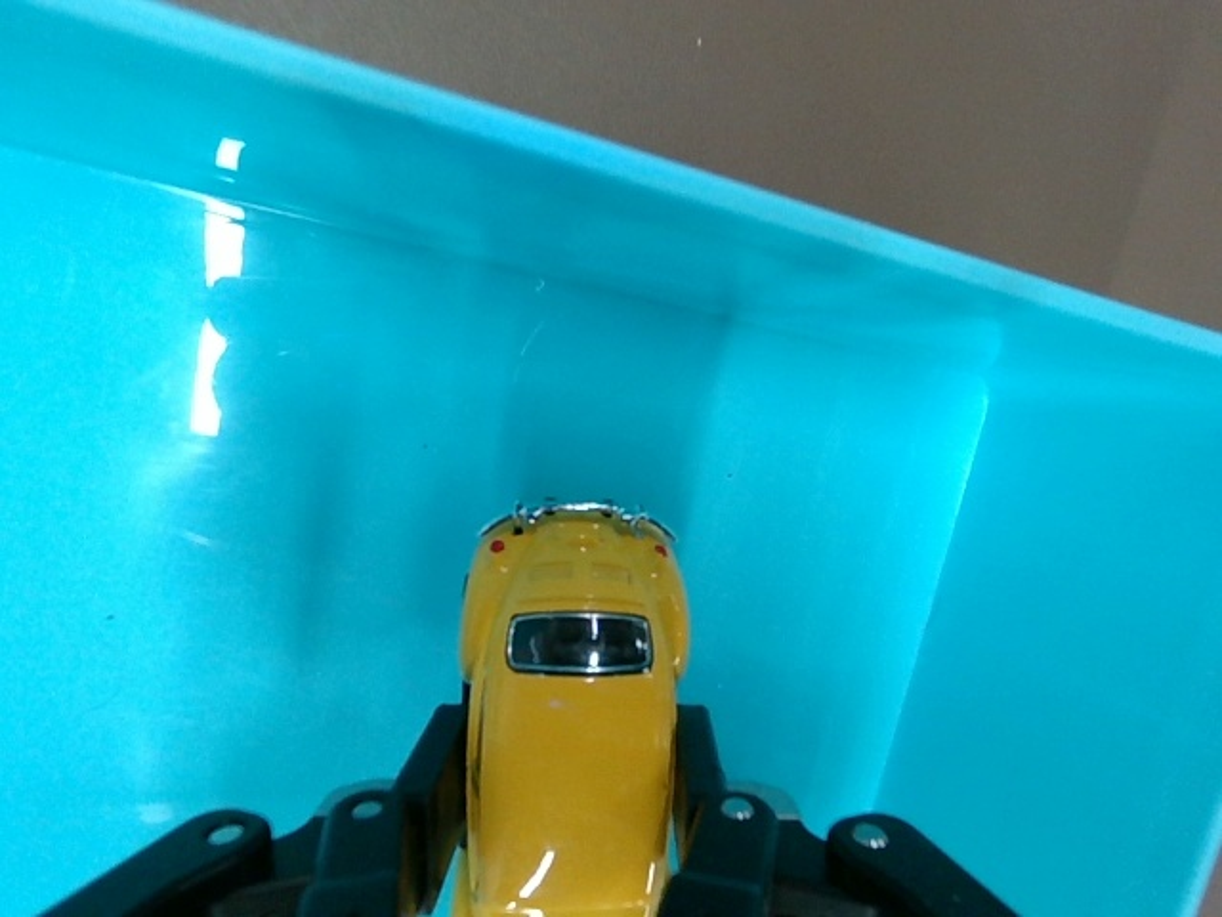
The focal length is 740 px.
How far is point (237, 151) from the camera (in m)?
0.13
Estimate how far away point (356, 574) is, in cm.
19.9
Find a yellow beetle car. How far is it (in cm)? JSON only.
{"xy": [575, 606], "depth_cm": 13.5}
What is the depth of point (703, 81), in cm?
19.9
